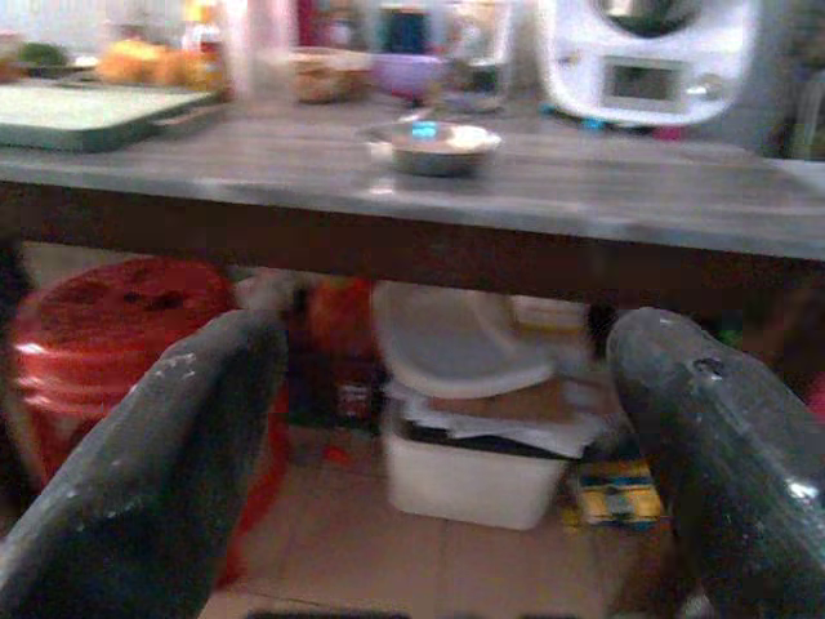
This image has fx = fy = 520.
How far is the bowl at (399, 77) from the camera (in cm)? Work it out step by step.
Physical size ≈ 11.1 cm
Endpoints: (374, 77), (442, 77)
Apparent size = 442 - 374 = 68 px
Depth = focal length × physical size / apparent size = 520 × 11.1 / 68 = 84.9 cm
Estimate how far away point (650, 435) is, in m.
0.083
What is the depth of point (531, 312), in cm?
104.5
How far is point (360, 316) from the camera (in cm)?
103.7
